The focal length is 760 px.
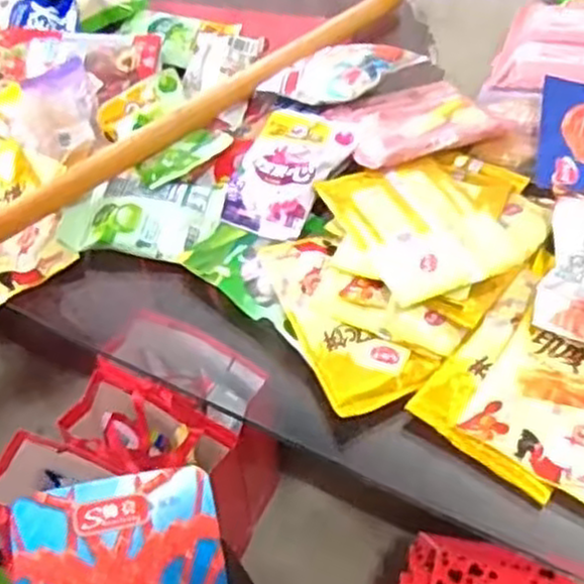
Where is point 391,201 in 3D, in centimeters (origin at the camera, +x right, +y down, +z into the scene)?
(7.7, -7.2, 60.7)

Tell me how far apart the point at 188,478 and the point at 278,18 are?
97.9 cm

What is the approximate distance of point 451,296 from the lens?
558mm

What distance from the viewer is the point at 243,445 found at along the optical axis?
80.5cm

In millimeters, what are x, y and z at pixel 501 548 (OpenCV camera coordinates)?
(212, 261, 797)

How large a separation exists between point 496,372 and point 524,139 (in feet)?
0.787

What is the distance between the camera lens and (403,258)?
57.0 centimetres

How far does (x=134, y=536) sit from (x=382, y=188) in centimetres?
35.8

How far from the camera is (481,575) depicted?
2.434ft

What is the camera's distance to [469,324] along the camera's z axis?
0.553m

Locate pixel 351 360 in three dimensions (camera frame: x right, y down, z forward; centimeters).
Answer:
(4.1, 4.9, 54.6)

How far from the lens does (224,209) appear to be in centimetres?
65.1

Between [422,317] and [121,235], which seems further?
[121,235]

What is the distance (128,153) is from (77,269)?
116 millimetres

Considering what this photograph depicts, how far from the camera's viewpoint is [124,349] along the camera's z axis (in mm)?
901

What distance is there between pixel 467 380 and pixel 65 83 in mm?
457

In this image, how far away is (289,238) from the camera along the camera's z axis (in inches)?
24.67

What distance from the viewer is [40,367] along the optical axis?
1083 millimetres

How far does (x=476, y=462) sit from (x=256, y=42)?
1.519 feet
